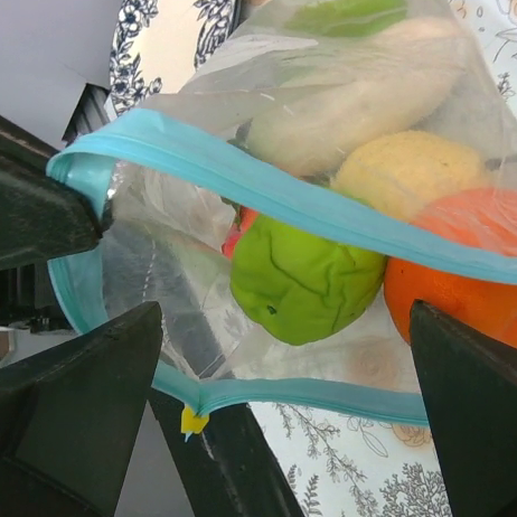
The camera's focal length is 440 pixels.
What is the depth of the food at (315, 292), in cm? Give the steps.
True size: about 6.0 cm
Edge pixels: (231, 264), (365, 309)
Size in the image = sqrt((365 - 231)^2 + (309 - 264)^2) = 141 px
Depth = focal length * true size / size in the image = 440 * 6.0 / 141 = 18.7 cm
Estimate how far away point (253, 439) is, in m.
0.350
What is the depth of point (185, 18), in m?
0.435
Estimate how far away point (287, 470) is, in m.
0.325
